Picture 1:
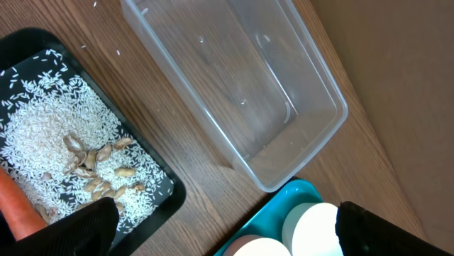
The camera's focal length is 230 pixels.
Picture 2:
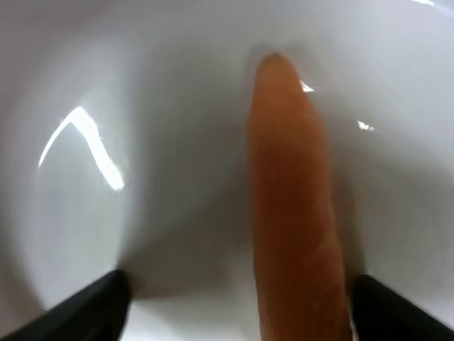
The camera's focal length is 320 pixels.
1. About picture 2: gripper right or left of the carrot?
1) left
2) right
1)
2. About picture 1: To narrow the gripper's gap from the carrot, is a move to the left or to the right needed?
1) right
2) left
2)
